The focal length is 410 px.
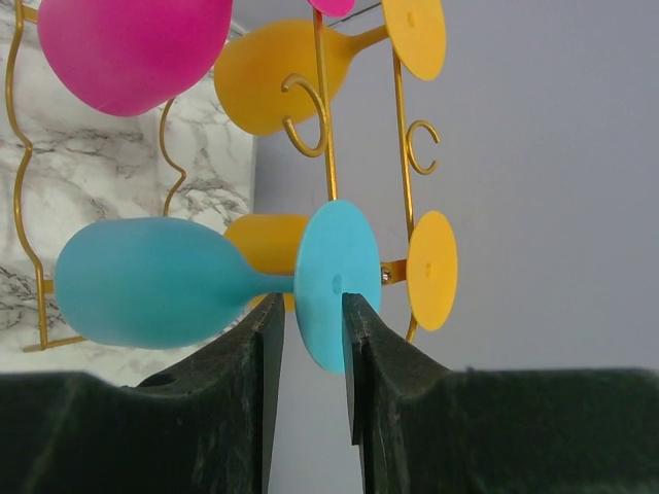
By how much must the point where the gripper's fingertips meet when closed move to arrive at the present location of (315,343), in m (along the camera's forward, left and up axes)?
(0.007, -0.001, -0.018)

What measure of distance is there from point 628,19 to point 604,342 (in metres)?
0.314

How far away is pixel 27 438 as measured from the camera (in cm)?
3.1

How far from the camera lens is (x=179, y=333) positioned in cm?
21.0

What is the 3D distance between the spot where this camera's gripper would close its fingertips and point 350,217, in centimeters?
5.0

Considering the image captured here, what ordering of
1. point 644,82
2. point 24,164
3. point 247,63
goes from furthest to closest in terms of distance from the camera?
point 644,82 > point 24,164 > point 247,63

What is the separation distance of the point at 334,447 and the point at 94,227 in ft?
1.398

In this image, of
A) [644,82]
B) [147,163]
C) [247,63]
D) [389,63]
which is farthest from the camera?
[389,63]

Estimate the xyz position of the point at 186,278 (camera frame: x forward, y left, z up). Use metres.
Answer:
(0.200, 0.071, -0.015)

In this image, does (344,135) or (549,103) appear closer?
(549,103)

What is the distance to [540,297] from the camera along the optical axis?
0.411 meters

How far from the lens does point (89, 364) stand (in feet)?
1.321

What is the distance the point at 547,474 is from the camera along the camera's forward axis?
29 mm

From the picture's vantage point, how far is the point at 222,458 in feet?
0.205

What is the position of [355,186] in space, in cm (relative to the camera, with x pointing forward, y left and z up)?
(55.6, -3.3, 8.5)

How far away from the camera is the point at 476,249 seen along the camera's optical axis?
0.454 metres

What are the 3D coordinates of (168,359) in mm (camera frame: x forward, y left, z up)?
(474, 192, -130)

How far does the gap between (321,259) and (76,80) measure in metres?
0.191

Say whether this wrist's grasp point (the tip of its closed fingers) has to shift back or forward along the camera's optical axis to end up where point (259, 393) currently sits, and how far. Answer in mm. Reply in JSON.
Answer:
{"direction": "back", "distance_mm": 58}

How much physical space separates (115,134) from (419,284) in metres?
0.376

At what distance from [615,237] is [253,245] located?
335 mm

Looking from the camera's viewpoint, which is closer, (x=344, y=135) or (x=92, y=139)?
(x=92, y=139)

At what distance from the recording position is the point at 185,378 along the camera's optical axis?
0.072 meters

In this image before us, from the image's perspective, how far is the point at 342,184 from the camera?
569 millimetres

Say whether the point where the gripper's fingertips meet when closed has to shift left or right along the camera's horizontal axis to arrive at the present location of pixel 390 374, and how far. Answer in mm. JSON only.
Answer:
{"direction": "right", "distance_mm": 18}

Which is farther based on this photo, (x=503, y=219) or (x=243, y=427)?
(x=503, y=219)

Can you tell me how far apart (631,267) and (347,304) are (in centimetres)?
36.3
